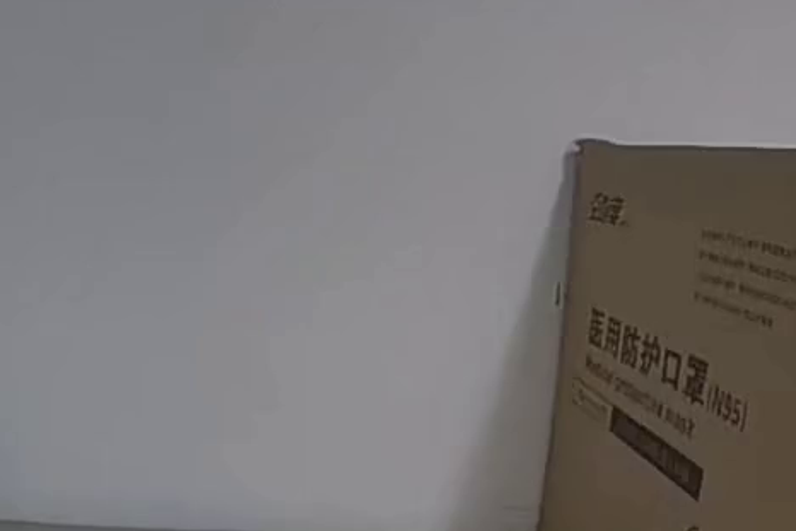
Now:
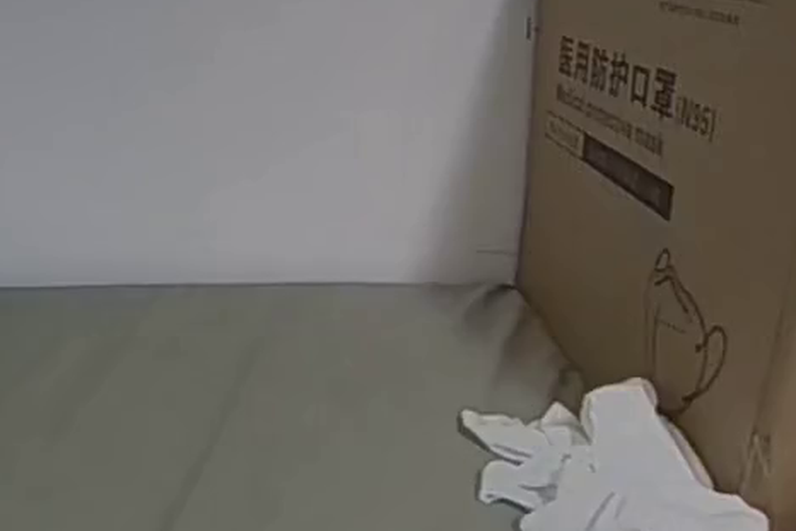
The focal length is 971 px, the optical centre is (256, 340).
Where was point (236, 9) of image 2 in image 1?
[283, 270]
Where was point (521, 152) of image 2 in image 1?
[547, 413]
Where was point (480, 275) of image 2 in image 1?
[504, 530]
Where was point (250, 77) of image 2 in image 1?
[293, 336]
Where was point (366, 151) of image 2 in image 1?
[400, 410]
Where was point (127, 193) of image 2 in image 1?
[167, 440]
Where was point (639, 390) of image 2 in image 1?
out of view
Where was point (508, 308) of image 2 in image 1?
out of view
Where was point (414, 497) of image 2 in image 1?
out of view
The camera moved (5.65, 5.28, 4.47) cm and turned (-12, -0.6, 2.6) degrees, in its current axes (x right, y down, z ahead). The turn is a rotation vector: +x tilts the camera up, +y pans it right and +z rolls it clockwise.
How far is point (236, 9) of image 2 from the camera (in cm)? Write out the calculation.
Match in image 1: (283, 270)
Lens distortion: too large to triangulate
Depth by eye ≈ 104.7 cm
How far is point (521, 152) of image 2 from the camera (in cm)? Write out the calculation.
Match in image 1: (547, 413)
Lens distortion: too large to triangulate
Depth by eye ≈ 112.4 cm
